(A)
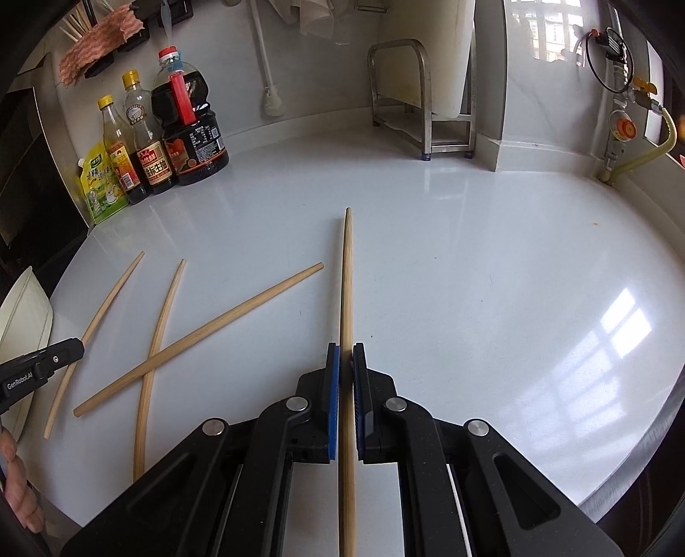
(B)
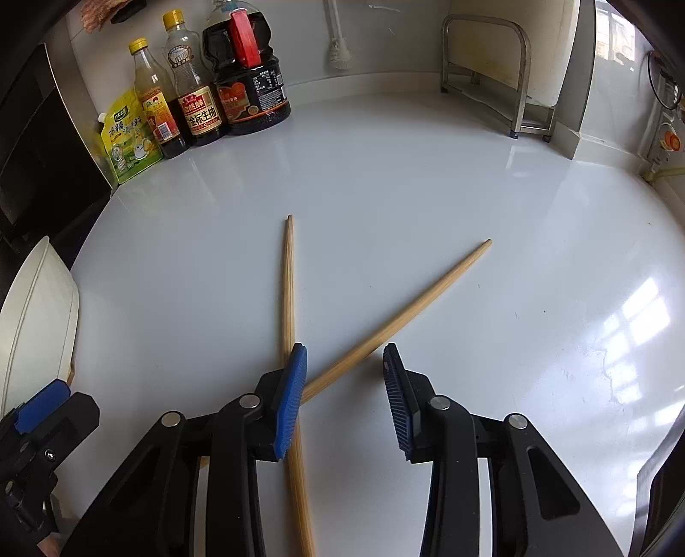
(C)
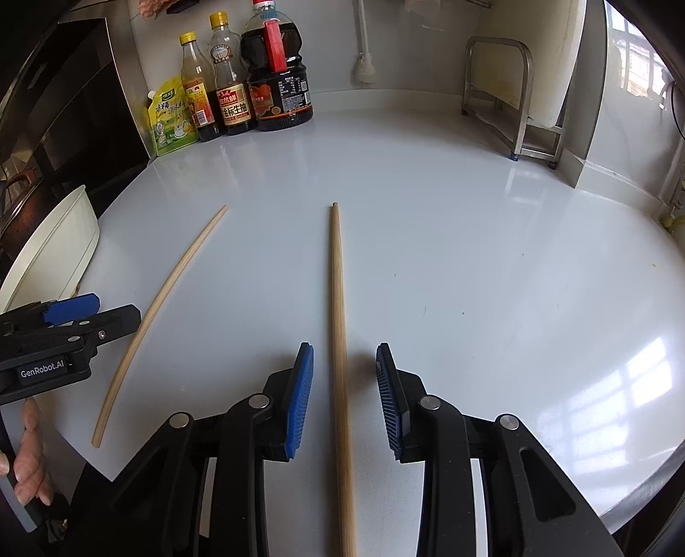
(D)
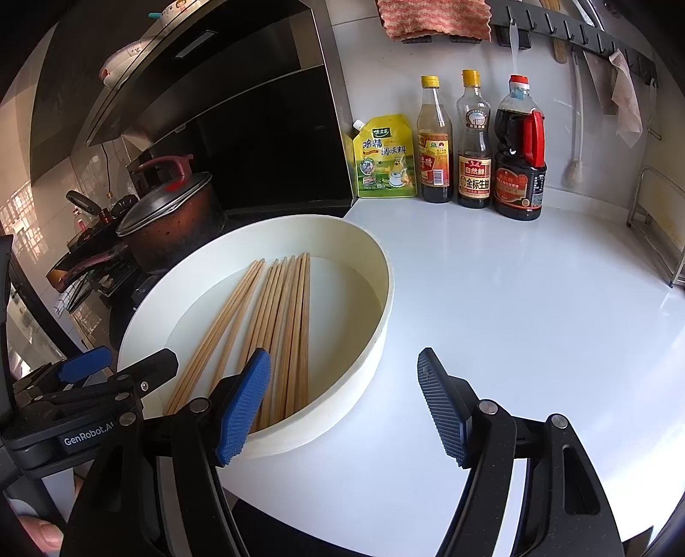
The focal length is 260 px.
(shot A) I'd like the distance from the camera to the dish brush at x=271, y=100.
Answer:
~36.7 centimetres
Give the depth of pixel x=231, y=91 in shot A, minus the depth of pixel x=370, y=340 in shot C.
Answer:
21.0 centimetres
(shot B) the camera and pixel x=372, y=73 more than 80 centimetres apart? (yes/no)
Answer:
no
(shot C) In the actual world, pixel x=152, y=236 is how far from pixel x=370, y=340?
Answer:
~25.2 centimetres
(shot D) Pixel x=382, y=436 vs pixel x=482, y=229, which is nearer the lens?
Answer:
pixel x=382, y=436
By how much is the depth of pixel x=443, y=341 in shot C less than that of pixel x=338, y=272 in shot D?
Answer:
17.7 centimetres
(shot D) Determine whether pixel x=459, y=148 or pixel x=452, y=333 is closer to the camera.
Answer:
pixel x=452, y=333
